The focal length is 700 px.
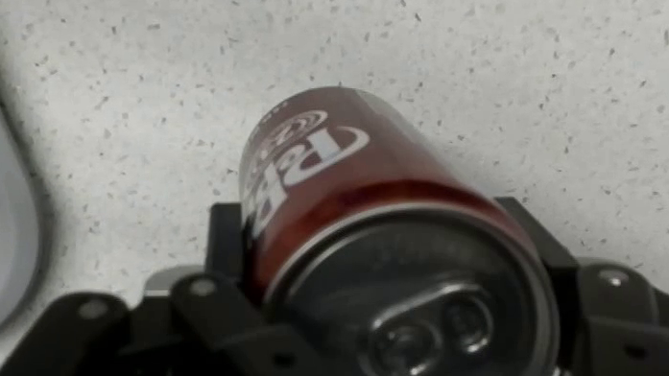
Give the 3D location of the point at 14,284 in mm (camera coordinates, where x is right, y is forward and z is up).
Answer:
(-124, 260, -38)

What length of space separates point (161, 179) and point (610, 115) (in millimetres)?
182

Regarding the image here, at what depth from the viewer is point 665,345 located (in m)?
0.10

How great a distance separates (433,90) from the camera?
0.926 feet

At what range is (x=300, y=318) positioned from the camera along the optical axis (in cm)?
13.4

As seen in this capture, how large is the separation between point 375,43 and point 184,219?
0.10 m

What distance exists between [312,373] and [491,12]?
21.4 centimetres

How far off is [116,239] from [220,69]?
82 mm

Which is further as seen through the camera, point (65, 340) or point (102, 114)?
point (102, 114)

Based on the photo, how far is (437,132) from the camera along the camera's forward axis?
289 millimetres

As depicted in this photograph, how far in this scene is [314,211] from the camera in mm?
134

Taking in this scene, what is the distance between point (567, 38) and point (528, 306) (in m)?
0.18

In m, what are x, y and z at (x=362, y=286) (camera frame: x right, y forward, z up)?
(0.005, 0.134, -0.018)

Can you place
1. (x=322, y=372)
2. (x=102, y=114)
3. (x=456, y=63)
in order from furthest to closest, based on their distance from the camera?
(x=456, y=63)
(x=102, y=114)
(x=322, y=372)

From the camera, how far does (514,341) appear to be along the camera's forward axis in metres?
0.14

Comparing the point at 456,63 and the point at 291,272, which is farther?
the point at 456,63

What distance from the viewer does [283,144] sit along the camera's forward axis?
0.17 meters

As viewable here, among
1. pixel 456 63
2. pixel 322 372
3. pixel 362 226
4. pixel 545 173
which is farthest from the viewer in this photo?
pixel 545 173

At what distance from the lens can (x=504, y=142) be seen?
0.29 m

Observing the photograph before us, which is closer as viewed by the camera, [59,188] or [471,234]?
[471,234]

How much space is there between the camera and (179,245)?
0.28 meters

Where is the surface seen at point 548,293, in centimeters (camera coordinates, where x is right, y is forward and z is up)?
(3.9, 13.9, -2.0)

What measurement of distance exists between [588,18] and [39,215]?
22.4 cm
